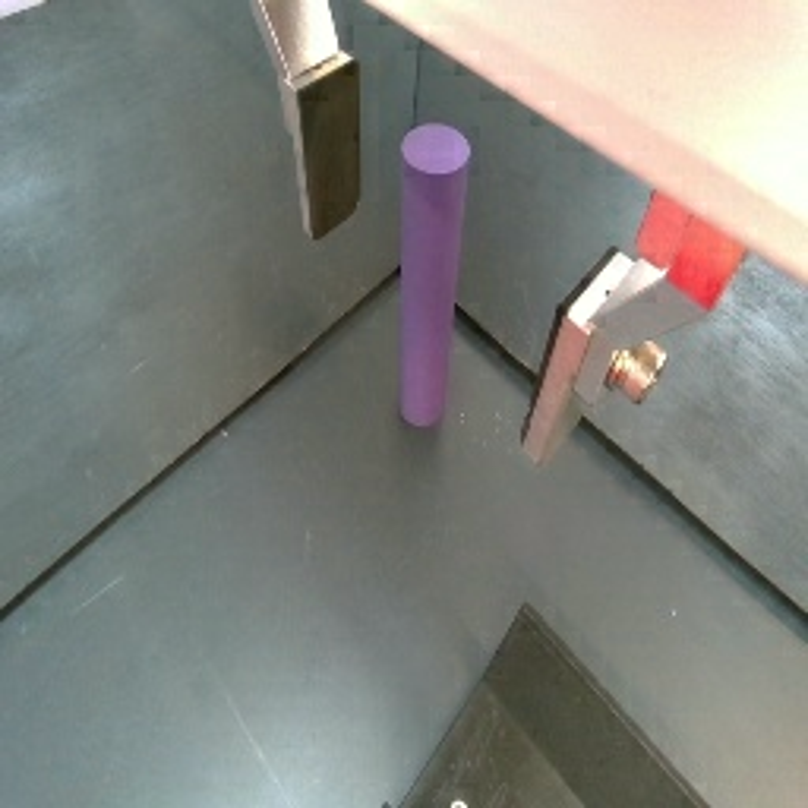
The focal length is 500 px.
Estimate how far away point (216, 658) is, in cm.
27.4
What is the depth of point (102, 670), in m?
0.270
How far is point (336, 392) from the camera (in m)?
0.359
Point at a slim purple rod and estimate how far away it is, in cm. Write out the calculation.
Pixel: (433, 279)
Opposite edges: (403, 275), (457, 276)
Apparent size = √((457 − 403)² + (276 − 275)²) = 54 px
True size ≈ 2.9 cm
Distance = focal length × true size / apparent size = 500 × 2.9 / 54 = 26.9 cm
